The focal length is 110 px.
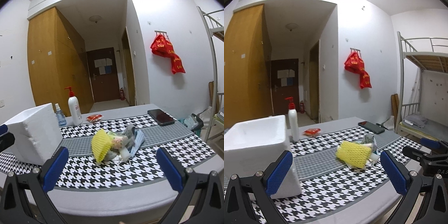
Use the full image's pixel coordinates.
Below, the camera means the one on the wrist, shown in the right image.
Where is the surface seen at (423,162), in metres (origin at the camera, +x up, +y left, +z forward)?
(-0.072, -0.132, 0.106)

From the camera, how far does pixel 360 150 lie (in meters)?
0.30

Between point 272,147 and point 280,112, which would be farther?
point 280,112

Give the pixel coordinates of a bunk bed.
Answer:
(437, 130)

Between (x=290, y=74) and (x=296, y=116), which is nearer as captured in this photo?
(x=296, y=116)

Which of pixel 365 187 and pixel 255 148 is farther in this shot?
pixel 365 187

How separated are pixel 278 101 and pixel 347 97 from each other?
9.539ft

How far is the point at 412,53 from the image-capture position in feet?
3.12

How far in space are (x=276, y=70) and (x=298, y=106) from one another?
163.4cm

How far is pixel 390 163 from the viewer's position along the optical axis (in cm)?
8.2

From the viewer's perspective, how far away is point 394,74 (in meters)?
2.07

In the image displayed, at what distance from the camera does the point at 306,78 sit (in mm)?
3132

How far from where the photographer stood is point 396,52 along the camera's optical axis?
77.82 inches

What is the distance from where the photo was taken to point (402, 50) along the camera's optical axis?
1.08m

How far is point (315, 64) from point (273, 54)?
1949mm

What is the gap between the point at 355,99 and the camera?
169.4cm

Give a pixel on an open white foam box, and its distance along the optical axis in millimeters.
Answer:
(254, 146), 127 millimeters

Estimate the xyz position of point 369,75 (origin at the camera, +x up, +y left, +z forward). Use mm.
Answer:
(652, -589, 1730)

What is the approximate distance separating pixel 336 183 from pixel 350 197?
5.7 cm

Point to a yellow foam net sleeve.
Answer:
[354, 154]
